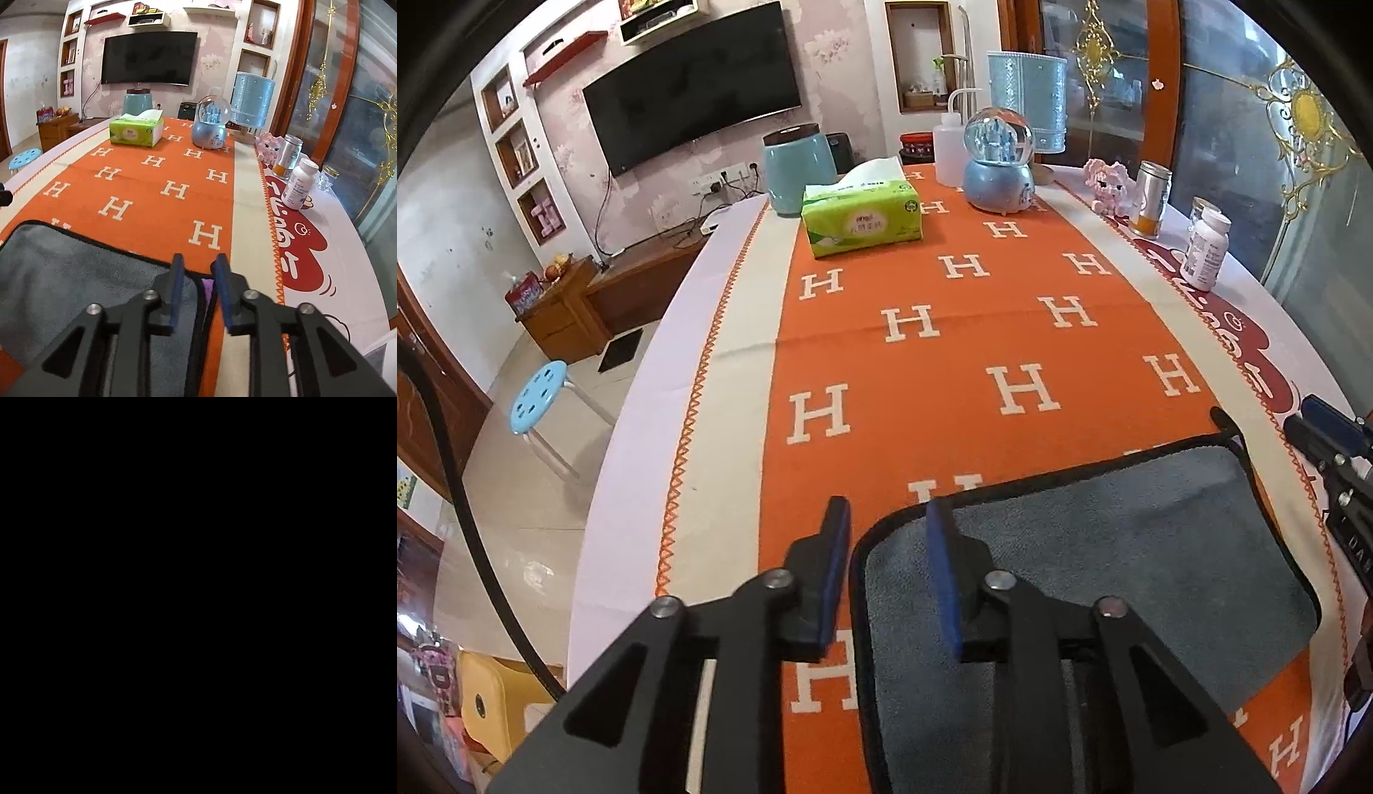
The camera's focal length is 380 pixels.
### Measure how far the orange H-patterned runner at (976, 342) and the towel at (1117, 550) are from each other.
About 0.190 m.

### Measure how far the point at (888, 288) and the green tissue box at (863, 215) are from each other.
About 0.102 m.

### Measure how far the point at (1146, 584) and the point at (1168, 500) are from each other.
About 0.060 m.

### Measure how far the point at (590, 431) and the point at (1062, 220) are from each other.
About 1.899 m.

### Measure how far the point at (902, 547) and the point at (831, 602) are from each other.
About 0.118 m.

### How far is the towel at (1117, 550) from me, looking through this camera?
About 0.172 m.

